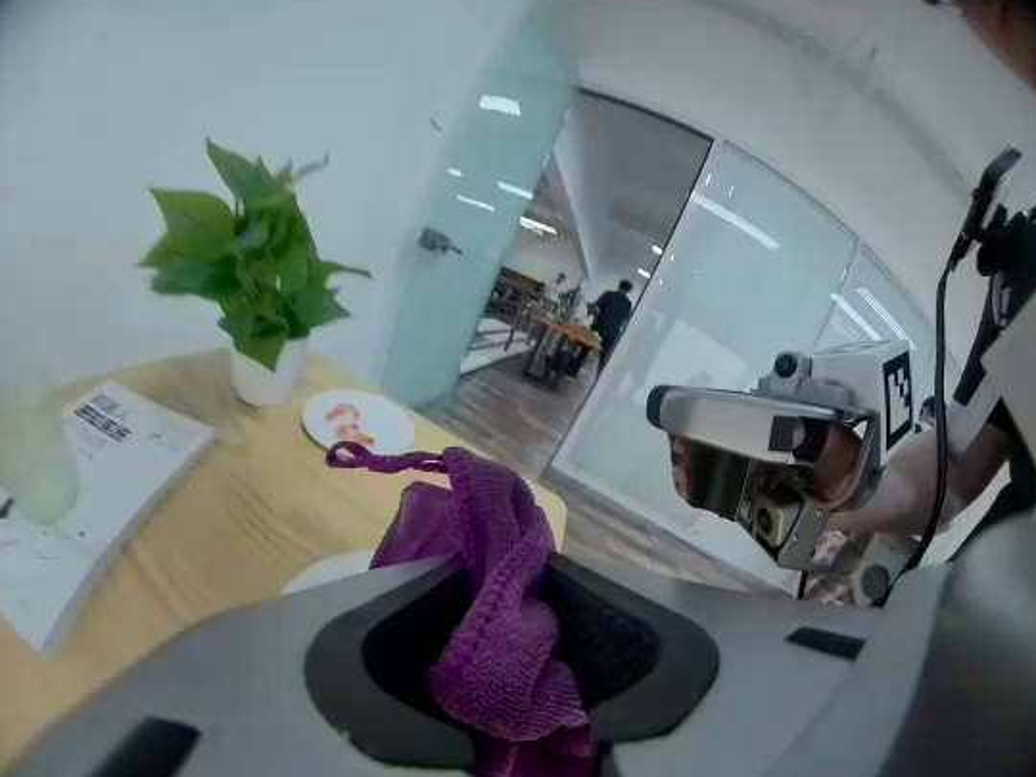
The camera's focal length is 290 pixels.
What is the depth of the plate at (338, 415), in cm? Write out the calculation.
Real span ≈ 15.8 cm
Edges: (301, 414), (414, 427)
Apparent span = √((414 - 301)² + (427 - 414)²) = 114 px
Distance = focal length · real span / apparent span = 290 · 15.8 / 114 = 40.2 cm
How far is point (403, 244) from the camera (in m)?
0.967
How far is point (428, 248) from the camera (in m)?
0.996
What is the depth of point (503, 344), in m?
3.822
